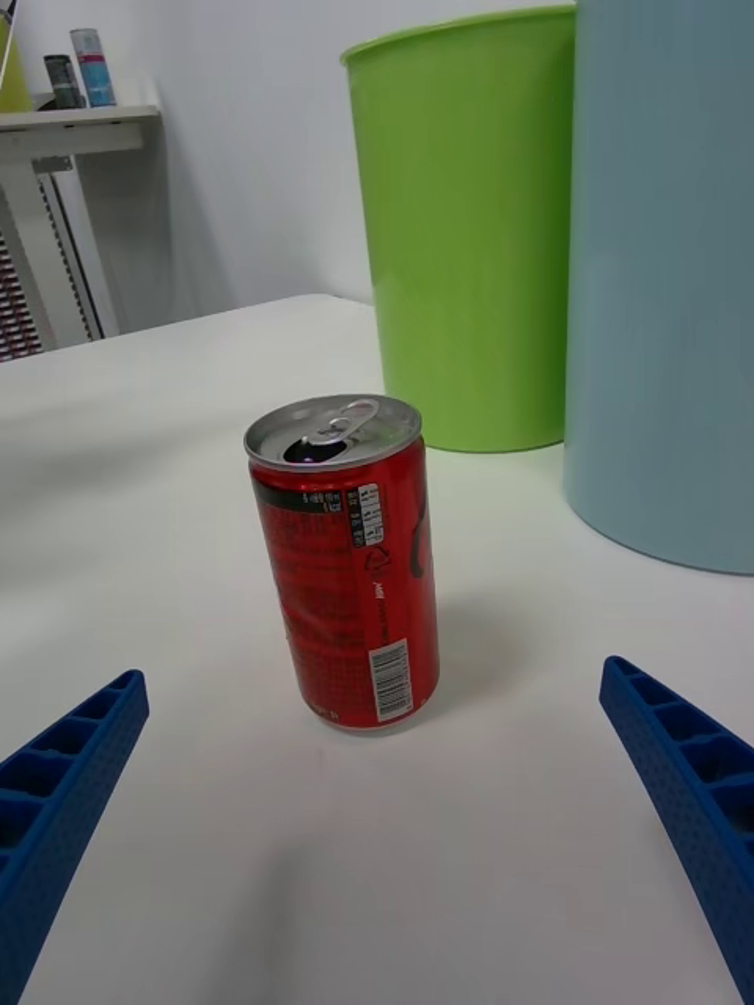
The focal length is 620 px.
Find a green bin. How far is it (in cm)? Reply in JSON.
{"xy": [462, 220], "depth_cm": 32.3}
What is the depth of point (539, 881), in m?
0.162
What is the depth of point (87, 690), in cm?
24.3
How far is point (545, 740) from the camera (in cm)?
20.1
